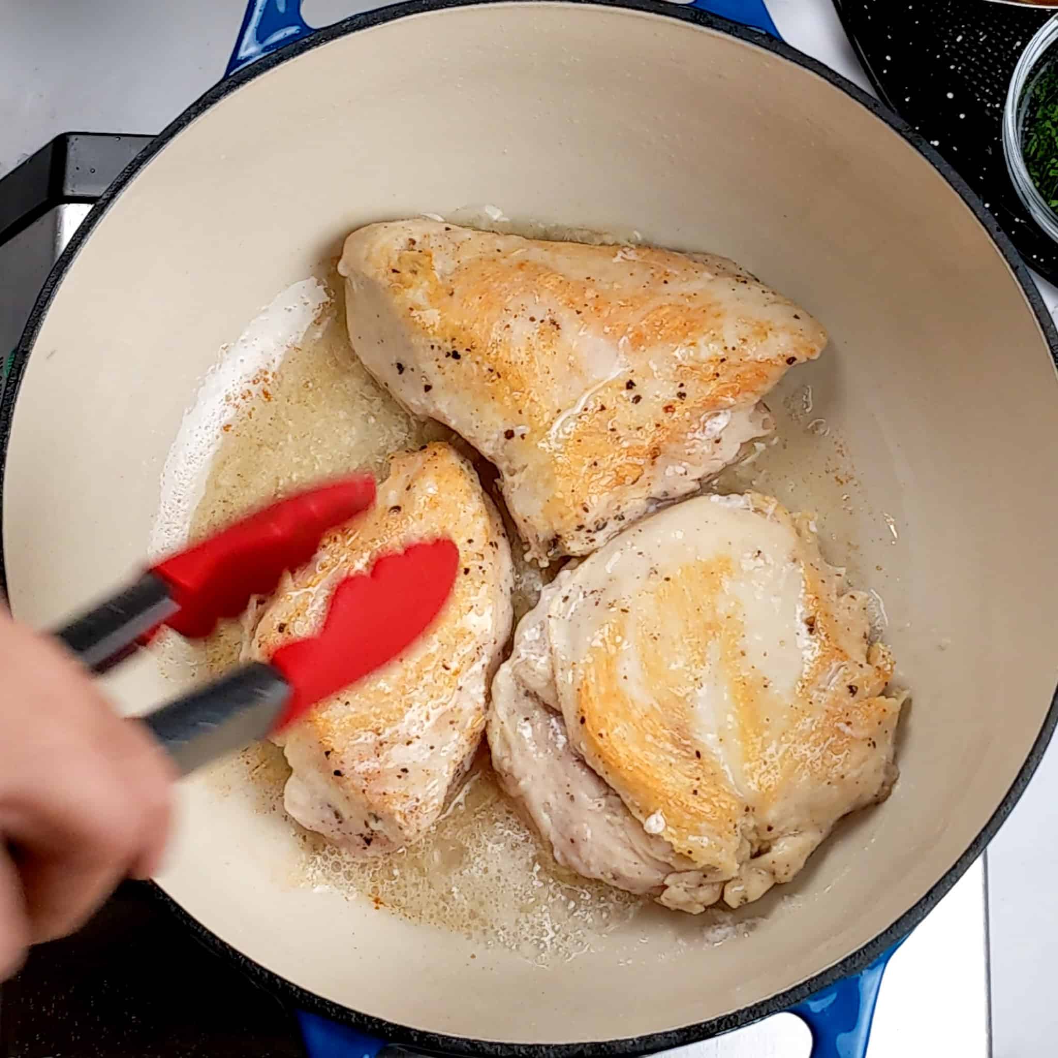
camera-to-tong silicone tip seen at (256, 554) distance: 45.6 centimetres
the seared chicken breast seen at (571, 364) camera range: 48.6 centimetres
estimated depth of the red silicone tongs seen at (245, 575): 45.5 centimetres
pixel (813, 580) depth from viewpoint: 49.2 centimetres
